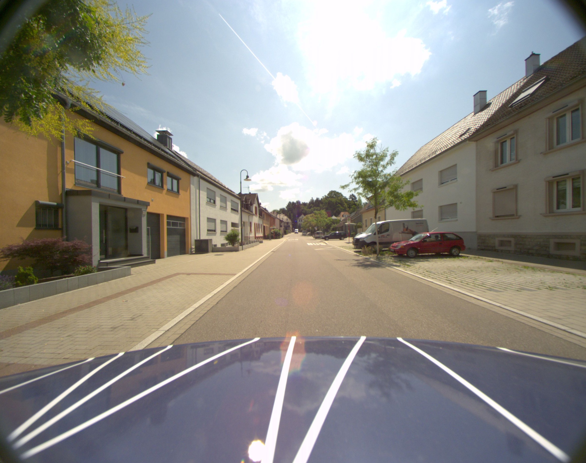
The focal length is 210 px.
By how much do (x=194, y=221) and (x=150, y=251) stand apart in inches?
199

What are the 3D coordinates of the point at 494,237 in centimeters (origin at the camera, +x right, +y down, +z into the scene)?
(1178, 23, 1212)

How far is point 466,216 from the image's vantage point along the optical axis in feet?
46.4

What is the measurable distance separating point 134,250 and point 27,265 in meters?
3.55

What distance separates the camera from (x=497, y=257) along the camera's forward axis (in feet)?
36.6

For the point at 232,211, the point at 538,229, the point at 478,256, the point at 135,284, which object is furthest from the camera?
the point at 232,211

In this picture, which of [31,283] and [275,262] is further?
[275,262]

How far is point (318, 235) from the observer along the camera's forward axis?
4727cm

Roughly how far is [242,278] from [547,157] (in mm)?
14738

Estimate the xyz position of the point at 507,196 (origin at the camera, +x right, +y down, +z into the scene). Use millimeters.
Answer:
(11750, -2059, 11342)

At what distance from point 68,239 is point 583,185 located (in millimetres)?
20241

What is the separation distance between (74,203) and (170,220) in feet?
20.9

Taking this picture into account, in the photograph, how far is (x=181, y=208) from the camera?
15301mm

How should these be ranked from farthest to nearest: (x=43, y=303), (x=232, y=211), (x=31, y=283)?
1. (x=232, y=211)
2. (x=31, y=283)
3. (x=43, y=303)

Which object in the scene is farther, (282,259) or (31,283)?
(282,259)

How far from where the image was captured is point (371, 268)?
9677mm

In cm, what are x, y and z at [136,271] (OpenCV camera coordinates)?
(-669, 161, 873)

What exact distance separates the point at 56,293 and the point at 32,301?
0.47 metres

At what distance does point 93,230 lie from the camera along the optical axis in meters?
7.80

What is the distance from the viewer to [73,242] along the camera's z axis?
7.69 m

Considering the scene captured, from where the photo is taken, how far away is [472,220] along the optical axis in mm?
13601

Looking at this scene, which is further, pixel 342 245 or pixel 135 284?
pixel 342 245

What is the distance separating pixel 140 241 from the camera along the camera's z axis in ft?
33.2
